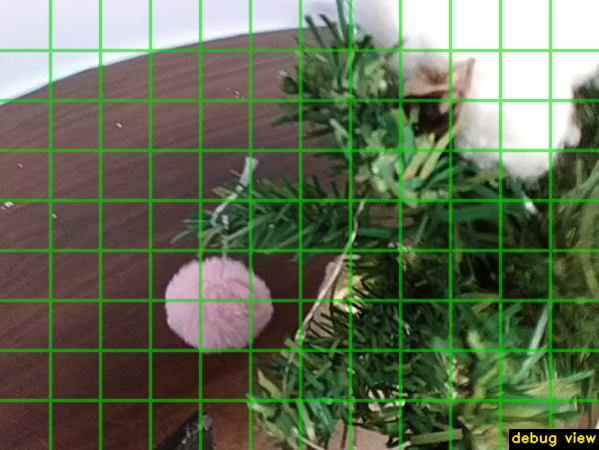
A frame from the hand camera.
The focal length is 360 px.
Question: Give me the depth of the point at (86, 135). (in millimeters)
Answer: About 318 mm from the camera.

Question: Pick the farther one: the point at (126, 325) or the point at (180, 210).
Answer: Farther: the point at (180, 210)

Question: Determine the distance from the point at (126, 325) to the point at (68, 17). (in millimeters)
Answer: I get 385 mm.

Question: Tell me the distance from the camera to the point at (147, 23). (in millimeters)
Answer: Estimated at 420 mm.

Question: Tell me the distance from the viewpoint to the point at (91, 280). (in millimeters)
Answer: It's 238 mm away.

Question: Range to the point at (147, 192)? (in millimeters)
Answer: I'd say 296 mm.

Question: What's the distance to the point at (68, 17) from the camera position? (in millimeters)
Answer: About 335 mm from the camera.

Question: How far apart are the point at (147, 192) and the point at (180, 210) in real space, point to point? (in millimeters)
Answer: Estimated: 37 mm.

